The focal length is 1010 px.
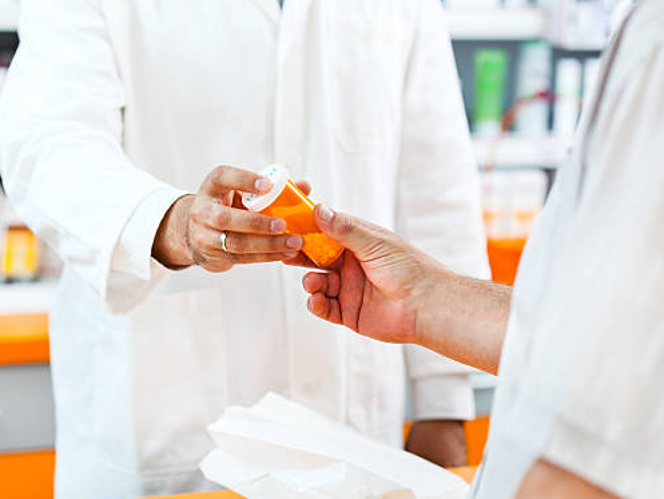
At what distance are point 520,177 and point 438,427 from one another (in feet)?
4.65

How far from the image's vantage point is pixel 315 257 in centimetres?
126

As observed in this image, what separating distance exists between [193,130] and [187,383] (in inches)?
15.7

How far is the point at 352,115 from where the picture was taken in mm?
1648

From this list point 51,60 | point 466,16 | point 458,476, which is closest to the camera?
point 458,476

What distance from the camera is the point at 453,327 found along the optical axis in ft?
3.76

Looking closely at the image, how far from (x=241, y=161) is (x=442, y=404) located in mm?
527

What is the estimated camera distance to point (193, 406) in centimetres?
159

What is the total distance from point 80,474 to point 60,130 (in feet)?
1.89

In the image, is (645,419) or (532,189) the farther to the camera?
(532,189)

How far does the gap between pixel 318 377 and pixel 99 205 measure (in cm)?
47

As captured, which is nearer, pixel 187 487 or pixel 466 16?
pixel 187 487

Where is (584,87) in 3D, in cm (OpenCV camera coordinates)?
(77, -49, 311)

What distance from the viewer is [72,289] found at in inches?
65.2

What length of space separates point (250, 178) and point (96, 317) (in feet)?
2.01

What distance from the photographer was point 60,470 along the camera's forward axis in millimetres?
1695

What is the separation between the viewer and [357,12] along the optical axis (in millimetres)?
1679

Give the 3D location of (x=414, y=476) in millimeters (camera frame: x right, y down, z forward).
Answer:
(97, 266, 1185)

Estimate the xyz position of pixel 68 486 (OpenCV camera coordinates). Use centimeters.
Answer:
(-44, 39, 166)

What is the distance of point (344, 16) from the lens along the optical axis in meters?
1.67

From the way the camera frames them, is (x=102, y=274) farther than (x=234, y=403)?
No

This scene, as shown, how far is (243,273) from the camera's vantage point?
1.61 metres

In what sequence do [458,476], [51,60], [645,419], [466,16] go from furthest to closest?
[466,16] → [51,60] → [458,476] → [645,419]
